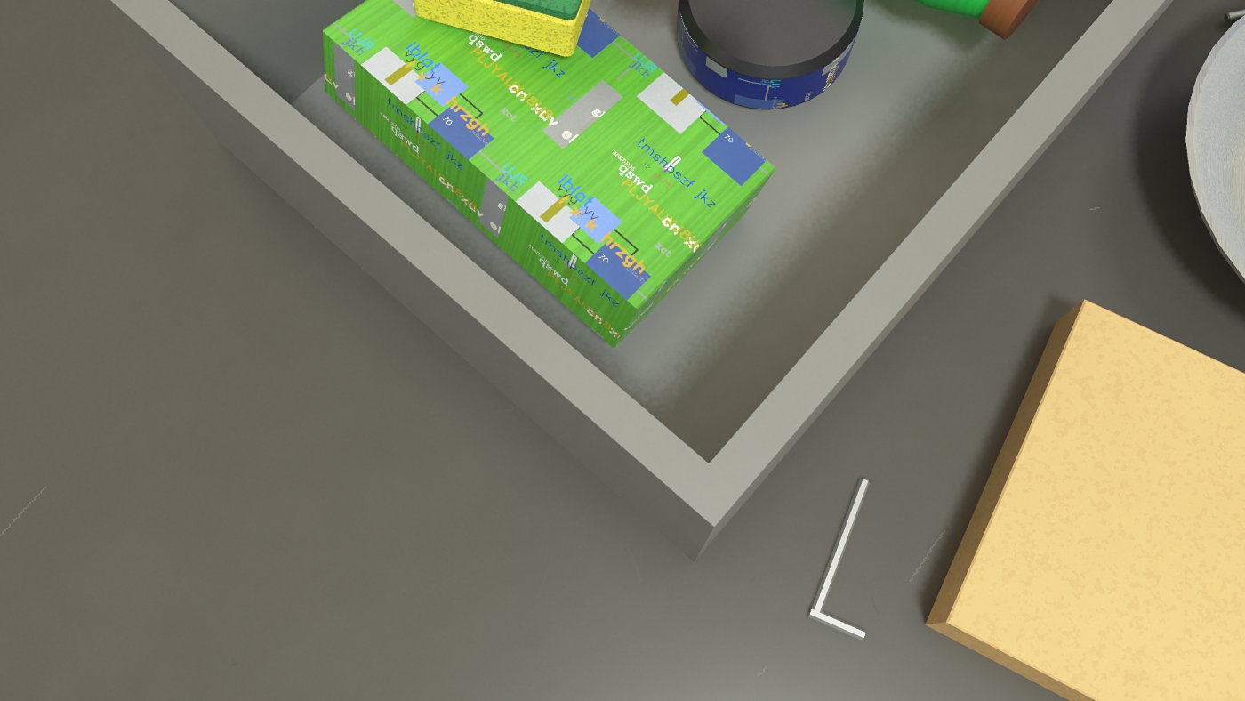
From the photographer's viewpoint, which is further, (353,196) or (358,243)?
(358,243)

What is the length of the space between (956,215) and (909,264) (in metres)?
0.025

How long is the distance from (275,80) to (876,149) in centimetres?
28.2

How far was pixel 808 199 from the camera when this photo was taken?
1.563ft

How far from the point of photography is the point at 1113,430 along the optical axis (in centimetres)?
41.4

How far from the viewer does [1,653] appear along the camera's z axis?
42.6 cm

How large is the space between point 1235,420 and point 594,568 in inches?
10.54

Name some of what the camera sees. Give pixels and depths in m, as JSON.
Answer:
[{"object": "hex key", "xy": [834, 567], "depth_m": 0.427}]

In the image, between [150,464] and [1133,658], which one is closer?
[1133,658]

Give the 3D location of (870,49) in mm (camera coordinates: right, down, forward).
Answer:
(120, -146, 499)

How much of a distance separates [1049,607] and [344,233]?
31.4 centimetres

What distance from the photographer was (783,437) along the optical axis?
1.068ft

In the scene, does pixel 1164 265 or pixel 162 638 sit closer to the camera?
pixel 162 638

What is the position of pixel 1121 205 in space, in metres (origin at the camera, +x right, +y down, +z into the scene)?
(0.232, -0.067, 0.477)

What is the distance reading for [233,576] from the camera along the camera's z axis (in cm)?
43.4

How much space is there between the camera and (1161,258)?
469 millimetres

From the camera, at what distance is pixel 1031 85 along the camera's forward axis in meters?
0.492

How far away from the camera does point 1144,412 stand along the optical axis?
16.38 inches
